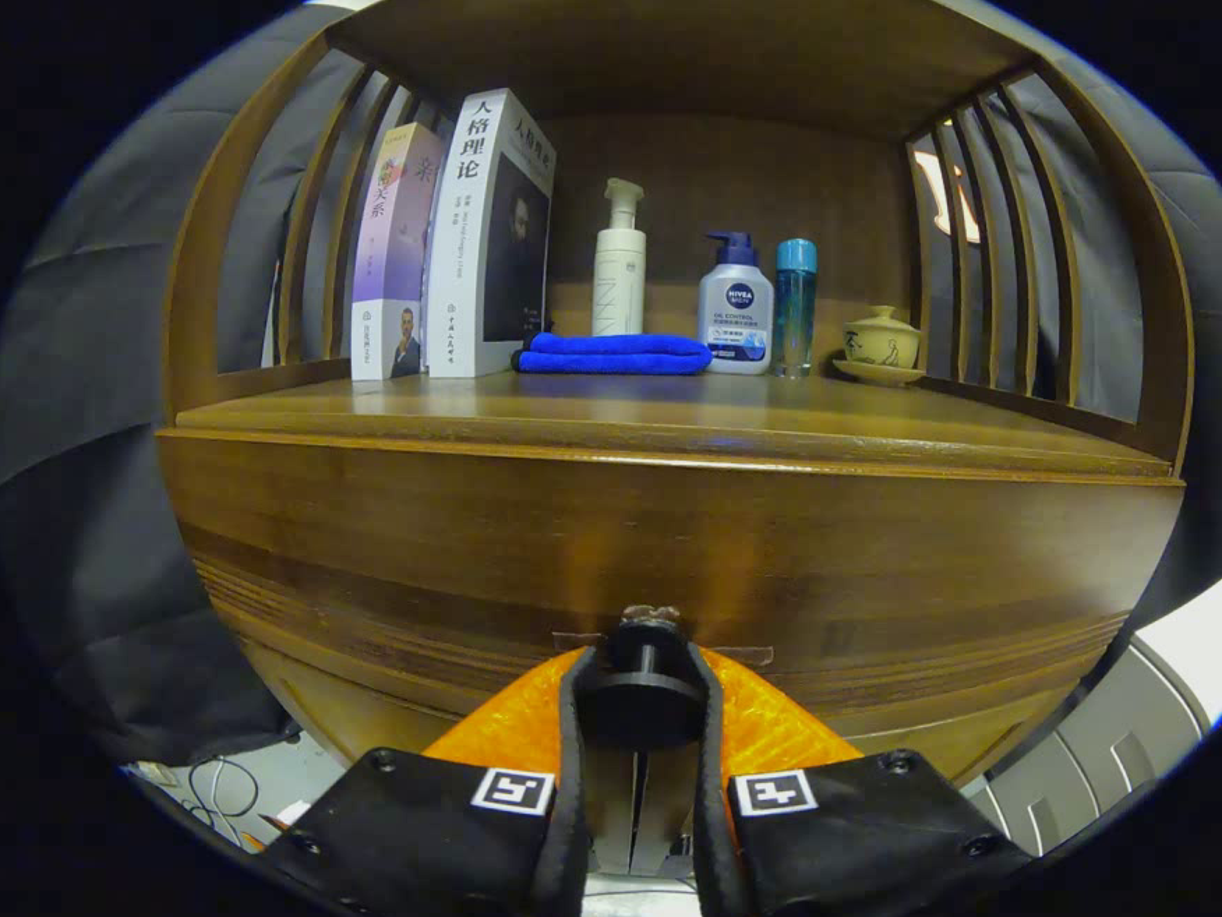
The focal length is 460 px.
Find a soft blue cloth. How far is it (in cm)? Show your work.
Position in the image: (615, 360)
Endpoints: (519, 354), (712, 354)
Size in the image = 712 - 519 = 193 px
Physical size ≈ 13.4 cm
Distance from the camera = focal length × physical size / size in the image = 460 × 13.4 / 193 = 31.9 cm
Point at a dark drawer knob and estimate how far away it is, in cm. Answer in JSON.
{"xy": [642, 692], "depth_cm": 10.8}
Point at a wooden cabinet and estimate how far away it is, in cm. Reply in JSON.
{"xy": [670, 539], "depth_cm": 13.5}
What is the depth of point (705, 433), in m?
0.134
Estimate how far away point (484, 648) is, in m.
0.154
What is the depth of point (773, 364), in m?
0.373
